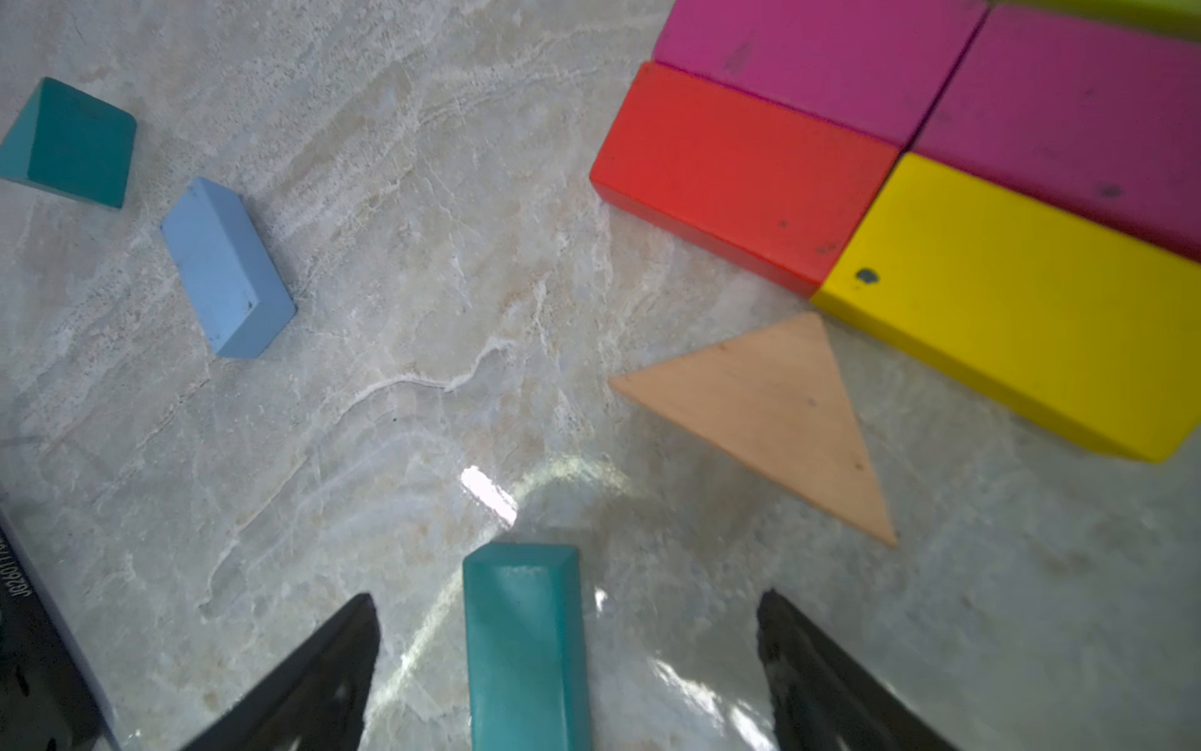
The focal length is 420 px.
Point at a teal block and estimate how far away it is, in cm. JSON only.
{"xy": [523, 611], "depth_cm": 10.9}
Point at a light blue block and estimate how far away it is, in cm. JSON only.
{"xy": [244, 306], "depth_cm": 14.7}
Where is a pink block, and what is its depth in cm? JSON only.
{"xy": [857, 61], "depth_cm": 8.9}
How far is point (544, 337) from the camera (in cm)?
12.6
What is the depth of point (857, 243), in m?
0.088
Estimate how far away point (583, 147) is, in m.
0.124
